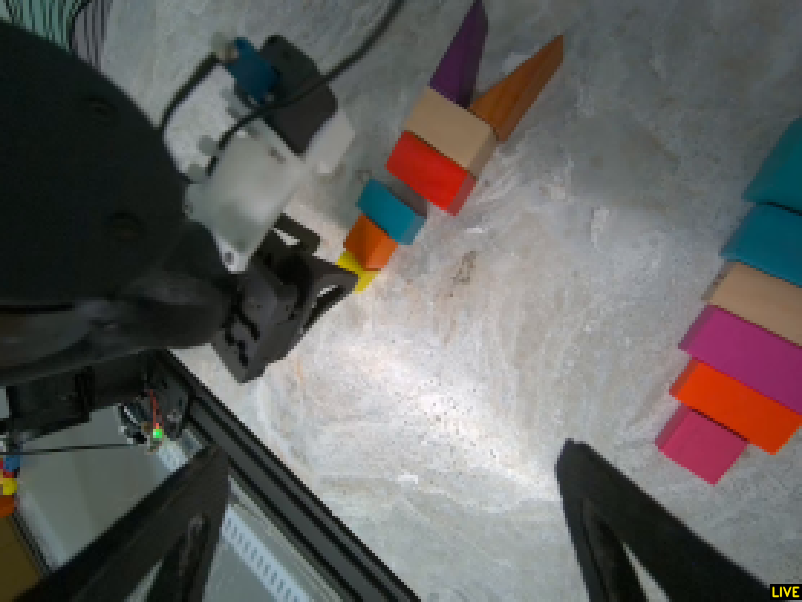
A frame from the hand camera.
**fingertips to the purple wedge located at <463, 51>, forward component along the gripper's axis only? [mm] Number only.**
222

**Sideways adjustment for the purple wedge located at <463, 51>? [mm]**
right by 50

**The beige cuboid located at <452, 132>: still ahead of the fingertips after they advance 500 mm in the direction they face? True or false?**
false

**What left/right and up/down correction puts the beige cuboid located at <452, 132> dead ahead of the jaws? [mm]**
right by 43, then up by 79

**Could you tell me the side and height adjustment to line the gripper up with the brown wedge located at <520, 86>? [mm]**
right by 85, then up by 104

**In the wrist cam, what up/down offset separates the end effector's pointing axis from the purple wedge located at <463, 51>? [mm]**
up by 126

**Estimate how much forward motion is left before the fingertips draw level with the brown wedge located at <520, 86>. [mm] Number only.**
193

